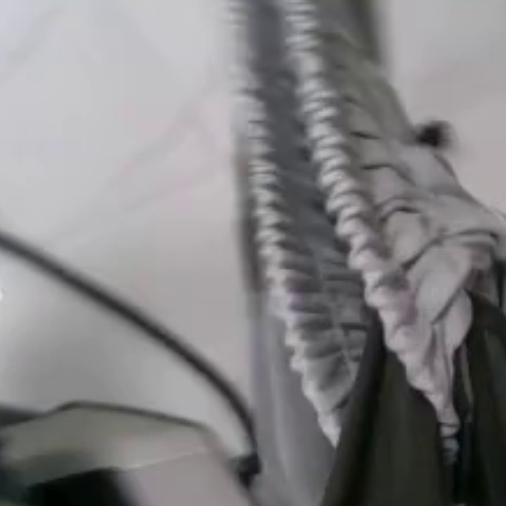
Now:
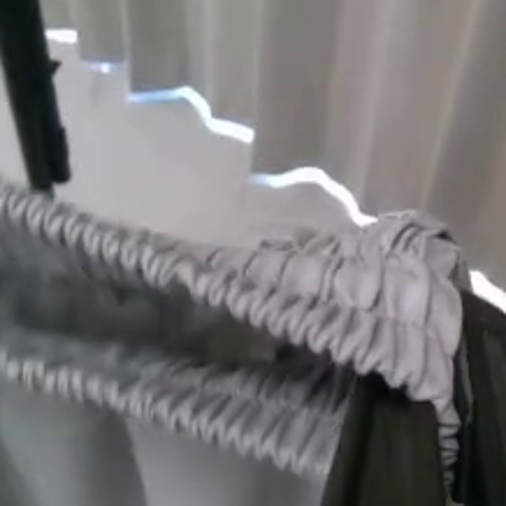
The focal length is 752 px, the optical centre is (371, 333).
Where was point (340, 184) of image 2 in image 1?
out of view
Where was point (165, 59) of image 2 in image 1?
out of view
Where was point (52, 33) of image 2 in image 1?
out of view
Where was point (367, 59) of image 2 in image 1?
out of view
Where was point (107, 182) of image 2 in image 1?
out of view
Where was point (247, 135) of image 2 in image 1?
out of view
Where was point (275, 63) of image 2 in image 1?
out of view
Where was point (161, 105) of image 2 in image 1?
out of view
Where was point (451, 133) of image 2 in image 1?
out of view
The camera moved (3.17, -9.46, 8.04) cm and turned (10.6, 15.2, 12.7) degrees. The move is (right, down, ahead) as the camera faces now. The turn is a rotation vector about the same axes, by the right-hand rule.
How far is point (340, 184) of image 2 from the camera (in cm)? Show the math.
In image 1: out of view, so can't triangulate
Depth by eye ~ 154.4 cm
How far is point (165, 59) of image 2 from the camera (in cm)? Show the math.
In image 1: out of view, so can't triangulate
Depth by eye ~ 165.6 cm
